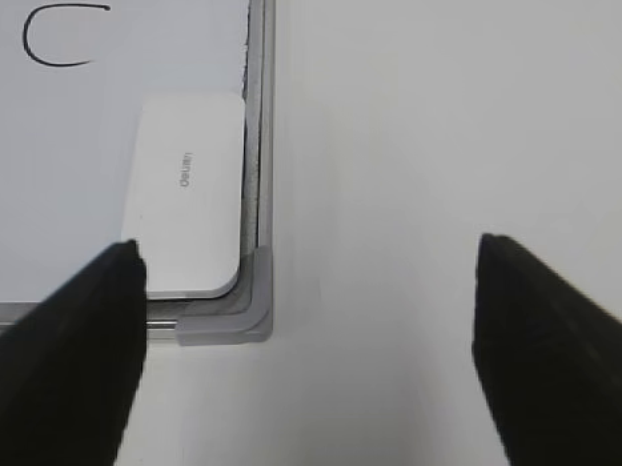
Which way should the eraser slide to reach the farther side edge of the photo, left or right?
right
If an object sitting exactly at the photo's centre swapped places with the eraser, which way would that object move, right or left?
left
